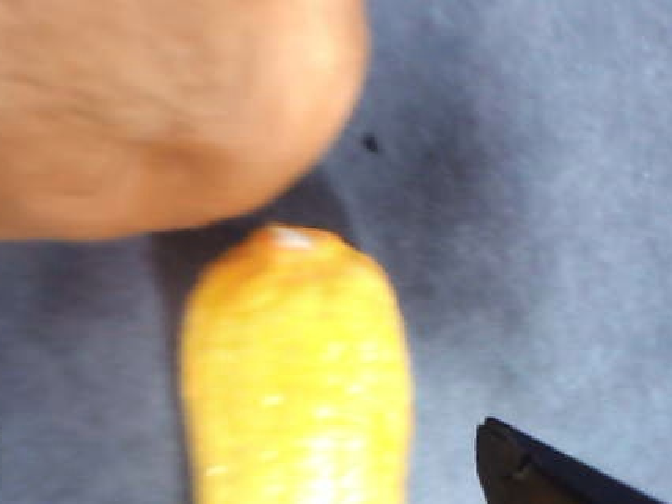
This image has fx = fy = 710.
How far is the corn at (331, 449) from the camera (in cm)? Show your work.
True span ≈ 4.1 cm
Edges: (187, 449), (409, 449)
Span in the image = 409 − 187 = 222 px
Depth = focal length × true span / span in the image = 710 × 4.1 / 222 = 13.1 cm
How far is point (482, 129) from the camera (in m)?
0.157
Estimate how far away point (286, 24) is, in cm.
10.1
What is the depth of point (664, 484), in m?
0.175
